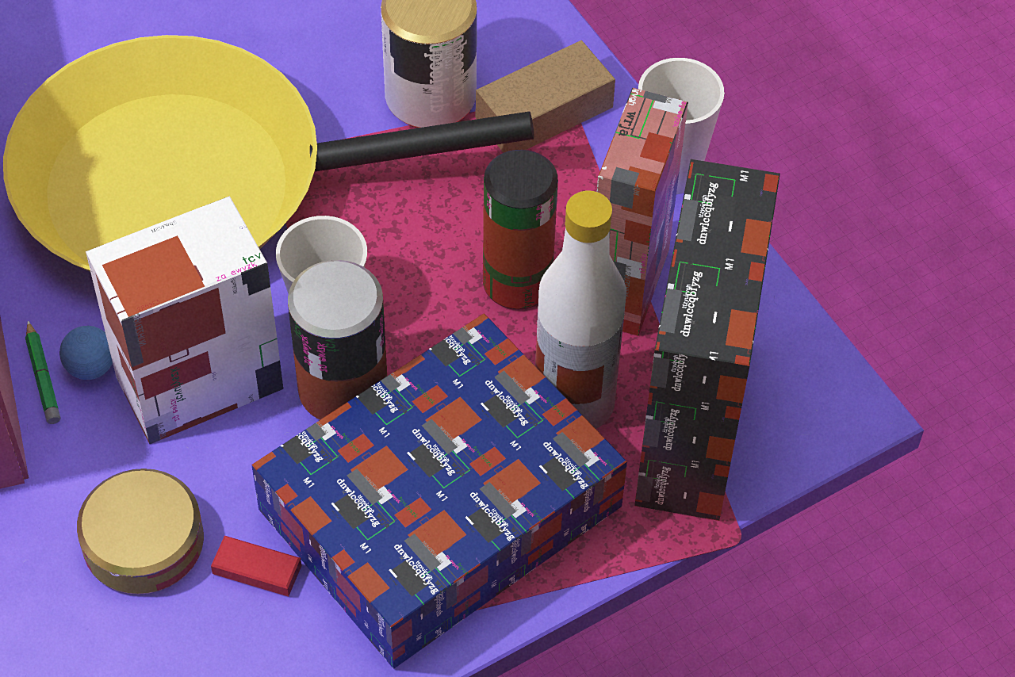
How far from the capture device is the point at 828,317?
1.664m

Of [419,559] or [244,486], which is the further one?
[244,486]

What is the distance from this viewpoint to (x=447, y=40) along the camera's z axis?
1.671 meters

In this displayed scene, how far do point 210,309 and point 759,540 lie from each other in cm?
117.6

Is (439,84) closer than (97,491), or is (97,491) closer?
(97,491)

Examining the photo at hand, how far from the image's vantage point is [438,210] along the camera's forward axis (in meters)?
1.714

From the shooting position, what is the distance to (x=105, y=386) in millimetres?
1619

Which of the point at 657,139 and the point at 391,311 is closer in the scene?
the point at 657,139

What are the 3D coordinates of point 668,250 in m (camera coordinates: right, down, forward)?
(0.124, -0.068, 1.687)

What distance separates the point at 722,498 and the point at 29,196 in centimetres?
58.3

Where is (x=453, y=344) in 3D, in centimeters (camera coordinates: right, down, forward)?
(-3.9, 0.4, 156.6)

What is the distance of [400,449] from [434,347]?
8.7 cm

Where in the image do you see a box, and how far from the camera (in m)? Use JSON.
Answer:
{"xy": [706, 338], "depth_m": 1.405}

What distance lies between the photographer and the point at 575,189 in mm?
1728

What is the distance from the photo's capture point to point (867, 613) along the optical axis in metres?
2.484

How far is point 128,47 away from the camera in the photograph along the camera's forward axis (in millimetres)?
1747

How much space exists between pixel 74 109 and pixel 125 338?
1.092 ft

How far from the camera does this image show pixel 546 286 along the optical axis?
149.0 cm

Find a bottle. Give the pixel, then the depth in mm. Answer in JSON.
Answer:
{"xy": [583, 311], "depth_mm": 1479}
